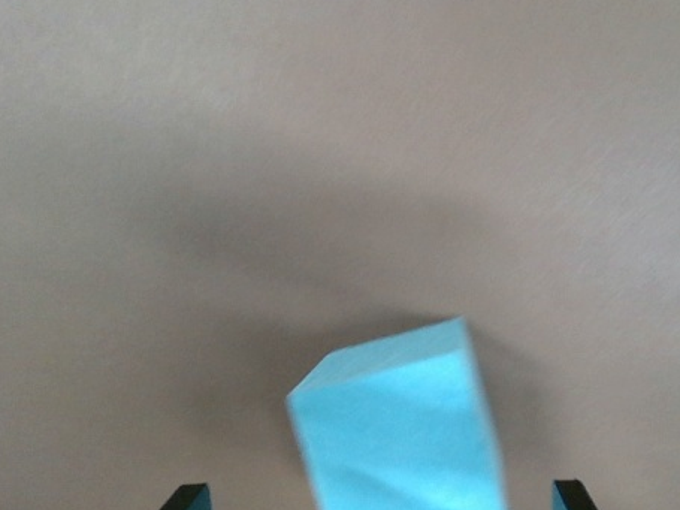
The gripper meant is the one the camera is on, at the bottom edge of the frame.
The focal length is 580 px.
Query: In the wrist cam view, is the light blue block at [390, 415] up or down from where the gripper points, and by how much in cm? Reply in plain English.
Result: To bring the jaws onto the light blue block at [390, 415] vertically in the wrist view, the gripper should travel 1.4 centimeters up.
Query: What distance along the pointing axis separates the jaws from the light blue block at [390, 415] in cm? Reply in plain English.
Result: The gripper's remaining advance to be level with the light blue block at [390, 415] is 2.1 centimeters.
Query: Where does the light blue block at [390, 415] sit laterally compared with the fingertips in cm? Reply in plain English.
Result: Measured left/right from the fingertips, the light blue block at [390, 415] sits 0.1 centimeters to the right.
